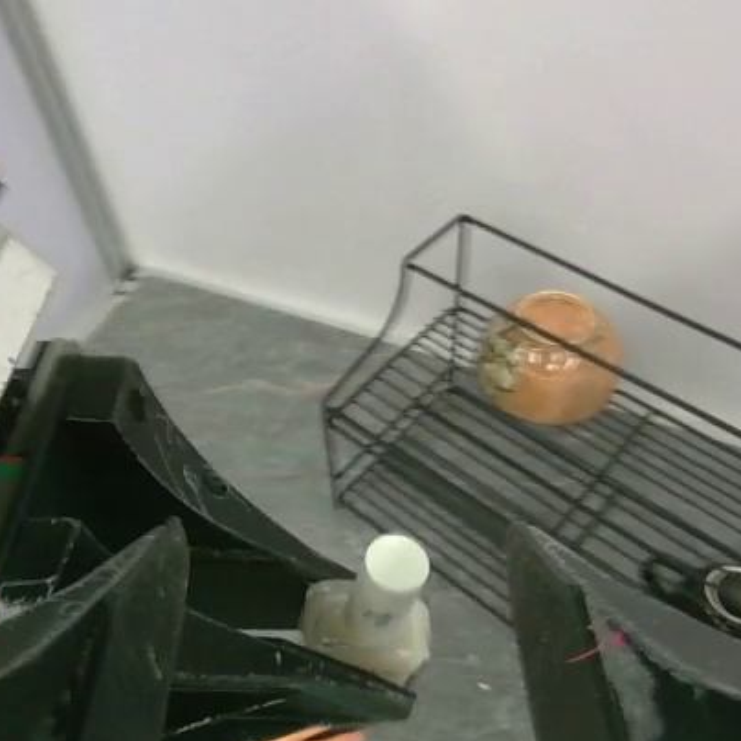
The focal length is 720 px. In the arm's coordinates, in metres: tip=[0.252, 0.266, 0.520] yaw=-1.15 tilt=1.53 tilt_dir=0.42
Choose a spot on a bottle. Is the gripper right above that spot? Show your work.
Bottle: at (365, 622)
Spot straight below the gripper: (362, 628)
Offset right in the image: about 0.001 m
Offset up in the image: about 0.002 m
Image right, in the arm's axes = (cos(yaw), sin(yaw)) = (cos(-1.15), sin(-1.15)) = (0.408, -0.913)
Image up, in the arm's axes = (-sin(yaw), cos(yaw)) = (0.913, 0.408)
Move = offset right * image right + offset up * image up = 0.001 * (0.408, -0.913) + 0.002 * (0.913, 0.408) = (0.002, 0.000) m
Target = tip + move = (0.252, 0.266) + (0.002, 0.000) = (0.254, 0.266) m
Distance to move = sqrt(0.002^2 + 0.000^2) = 0.002 m
Lined up (within 0.02 m)? 0.002 < 0.02, so yes
